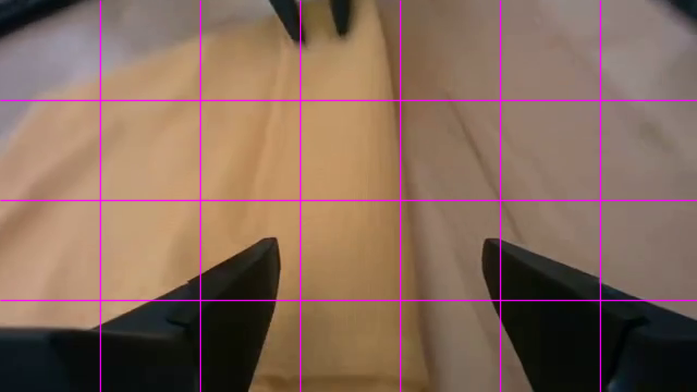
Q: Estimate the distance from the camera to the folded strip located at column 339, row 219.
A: 167 mm.
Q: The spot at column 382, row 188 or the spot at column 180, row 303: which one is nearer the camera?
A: The spot at column 180, row 303.
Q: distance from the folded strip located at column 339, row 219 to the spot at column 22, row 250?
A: 216 mm.
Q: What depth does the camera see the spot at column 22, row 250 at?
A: 226 mm.
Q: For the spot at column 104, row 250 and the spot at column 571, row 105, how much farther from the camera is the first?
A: 31 mm.
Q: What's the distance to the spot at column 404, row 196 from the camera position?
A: 172 mm.
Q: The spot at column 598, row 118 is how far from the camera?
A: 166 mm.
